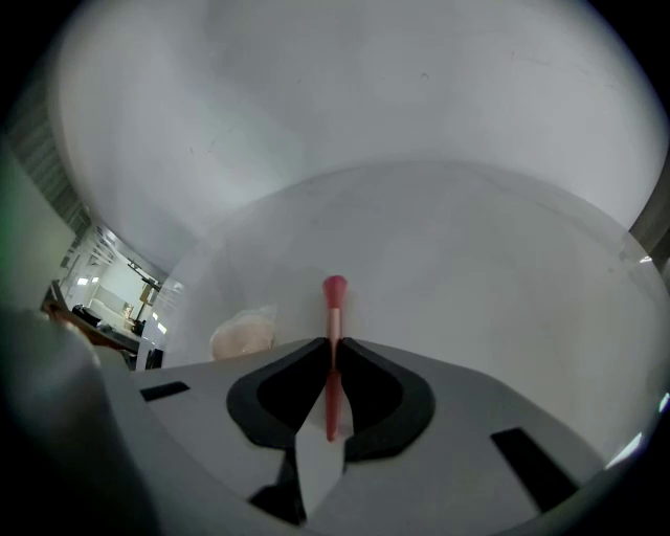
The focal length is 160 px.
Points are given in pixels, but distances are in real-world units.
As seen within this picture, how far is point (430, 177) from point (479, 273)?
17.4 cm

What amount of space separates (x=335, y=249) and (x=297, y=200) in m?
0.173

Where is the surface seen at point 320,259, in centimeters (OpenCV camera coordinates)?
(-2.0, -0.8, 19.6)

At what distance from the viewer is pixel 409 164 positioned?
244mm

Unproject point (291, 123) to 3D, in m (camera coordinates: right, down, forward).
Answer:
(-0.079, -0.251, 0.217)

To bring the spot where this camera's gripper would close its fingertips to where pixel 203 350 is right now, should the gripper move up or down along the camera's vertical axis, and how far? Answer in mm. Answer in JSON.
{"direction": "down", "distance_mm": 74}

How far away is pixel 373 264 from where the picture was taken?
0.167 m

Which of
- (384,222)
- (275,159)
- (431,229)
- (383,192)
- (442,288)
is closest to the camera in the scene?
(442,288)

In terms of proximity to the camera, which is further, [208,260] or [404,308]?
[208,260]

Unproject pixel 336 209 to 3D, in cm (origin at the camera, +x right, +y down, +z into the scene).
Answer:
(0.0, -8.7, 23.9)

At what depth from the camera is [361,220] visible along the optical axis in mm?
208

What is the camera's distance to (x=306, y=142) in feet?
0.811

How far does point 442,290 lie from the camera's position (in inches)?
5.09

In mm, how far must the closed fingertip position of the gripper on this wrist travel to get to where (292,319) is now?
70

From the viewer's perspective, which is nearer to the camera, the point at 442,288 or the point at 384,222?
the point at 442,288

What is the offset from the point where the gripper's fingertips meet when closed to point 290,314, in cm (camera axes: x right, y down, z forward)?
(-4.4, 0.1, 6.1)

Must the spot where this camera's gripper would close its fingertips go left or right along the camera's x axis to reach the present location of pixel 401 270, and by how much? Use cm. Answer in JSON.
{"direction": "right", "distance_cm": 7.2}

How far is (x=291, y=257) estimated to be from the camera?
0.713 feet

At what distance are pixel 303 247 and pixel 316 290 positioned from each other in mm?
75

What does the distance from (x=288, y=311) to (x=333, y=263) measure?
76 mm

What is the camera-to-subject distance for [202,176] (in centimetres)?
32.7

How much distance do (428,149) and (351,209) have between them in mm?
181

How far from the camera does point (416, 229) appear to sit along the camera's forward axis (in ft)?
0.563

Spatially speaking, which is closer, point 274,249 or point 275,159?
point 274,249

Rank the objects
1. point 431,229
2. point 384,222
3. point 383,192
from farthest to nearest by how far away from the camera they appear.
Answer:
point 383,192 > point 384,222 > point 431,229

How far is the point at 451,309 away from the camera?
0.118m

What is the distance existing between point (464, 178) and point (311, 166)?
0.916 feet
